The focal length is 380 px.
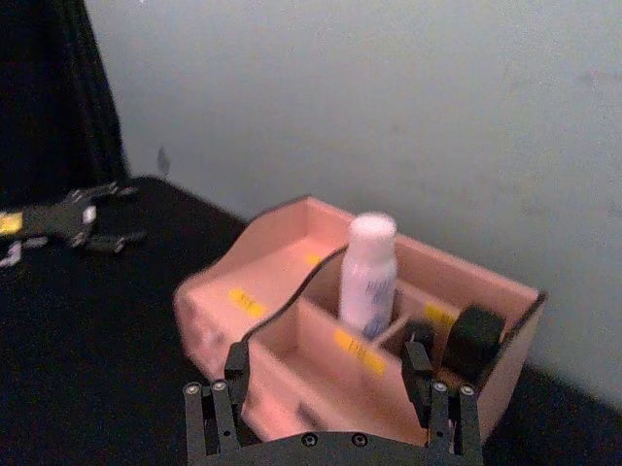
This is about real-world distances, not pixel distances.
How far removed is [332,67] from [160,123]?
0.509 meters

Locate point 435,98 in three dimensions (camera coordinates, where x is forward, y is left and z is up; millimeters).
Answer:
(392, -131, 139)

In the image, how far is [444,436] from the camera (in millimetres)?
119

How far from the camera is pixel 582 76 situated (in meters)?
0.303

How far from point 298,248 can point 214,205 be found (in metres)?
0.372

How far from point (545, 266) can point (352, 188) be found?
0.800 ft

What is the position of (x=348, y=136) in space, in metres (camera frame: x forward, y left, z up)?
(0.489, -0.050, 0.124)

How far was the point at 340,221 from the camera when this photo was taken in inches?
17.10

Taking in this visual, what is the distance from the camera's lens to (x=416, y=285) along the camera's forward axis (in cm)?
38.3

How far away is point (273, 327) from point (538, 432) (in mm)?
254

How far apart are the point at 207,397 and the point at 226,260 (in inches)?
11.38

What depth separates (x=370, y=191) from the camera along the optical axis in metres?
0.497

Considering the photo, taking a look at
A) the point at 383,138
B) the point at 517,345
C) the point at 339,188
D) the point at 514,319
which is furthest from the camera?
the point at 339,188

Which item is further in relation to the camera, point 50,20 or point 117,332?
point 50,20

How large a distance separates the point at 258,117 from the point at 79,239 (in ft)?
1.037

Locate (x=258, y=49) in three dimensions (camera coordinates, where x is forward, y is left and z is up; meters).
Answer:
(0.545, 0.073, 0.264)

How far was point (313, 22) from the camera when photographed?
1.517 feet

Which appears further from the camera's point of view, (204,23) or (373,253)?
(204,23)

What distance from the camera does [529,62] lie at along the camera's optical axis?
0.325 meters

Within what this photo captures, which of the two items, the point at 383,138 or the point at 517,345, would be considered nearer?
the point at 517,345

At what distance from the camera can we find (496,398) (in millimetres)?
290

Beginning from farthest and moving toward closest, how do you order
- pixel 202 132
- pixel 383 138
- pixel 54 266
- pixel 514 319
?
pixel 202 132
pixel 54 266
pixel 383 138
pixel 514 319

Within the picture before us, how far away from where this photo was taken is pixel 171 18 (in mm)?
666
